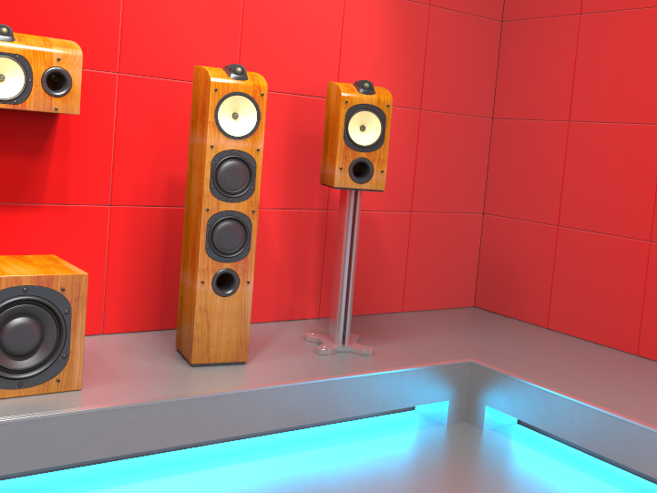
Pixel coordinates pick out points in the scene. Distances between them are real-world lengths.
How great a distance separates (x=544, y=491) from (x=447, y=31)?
2.25 m

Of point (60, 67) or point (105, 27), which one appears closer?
point (60, 67)

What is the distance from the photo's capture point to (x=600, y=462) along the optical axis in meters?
2.91

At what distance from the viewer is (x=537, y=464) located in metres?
2.85

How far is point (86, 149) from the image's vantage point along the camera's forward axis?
3007 millimetres

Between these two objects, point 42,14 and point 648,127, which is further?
point 648,127

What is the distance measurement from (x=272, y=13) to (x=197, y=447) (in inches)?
69.4

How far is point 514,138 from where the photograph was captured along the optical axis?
4.04m

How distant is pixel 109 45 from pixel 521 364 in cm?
200

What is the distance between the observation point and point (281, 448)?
9.25 ft

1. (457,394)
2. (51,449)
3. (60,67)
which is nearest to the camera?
(51,449)

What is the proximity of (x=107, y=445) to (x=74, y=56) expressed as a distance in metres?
1.27

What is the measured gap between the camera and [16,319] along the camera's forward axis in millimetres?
2369

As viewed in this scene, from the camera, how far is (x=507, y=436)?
3.11 m

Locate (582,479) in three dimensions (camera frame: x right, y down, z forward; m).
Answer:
(0.86, 0.79, 2.74)

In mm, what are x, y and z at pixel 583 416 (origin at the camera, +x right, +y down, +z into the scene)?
(871, 581, 2759)

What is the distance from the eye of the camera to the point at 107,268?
10.3 feet

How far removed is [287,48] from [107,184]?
0.96m

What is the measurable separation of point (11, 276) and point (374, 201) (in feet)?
6.15

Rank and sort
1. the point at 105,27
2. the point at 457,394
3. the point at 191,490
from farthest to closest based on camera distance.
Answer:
1. the point at 457,394
2. the point at 105,27
3. the point at 191,490

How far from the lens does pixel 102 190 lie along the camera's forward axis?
307 cm

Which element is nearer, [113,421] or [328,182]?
[113,421]

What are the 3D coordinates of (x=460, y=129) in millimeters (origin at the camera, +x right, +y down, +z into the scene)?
(669, -590, 4048)
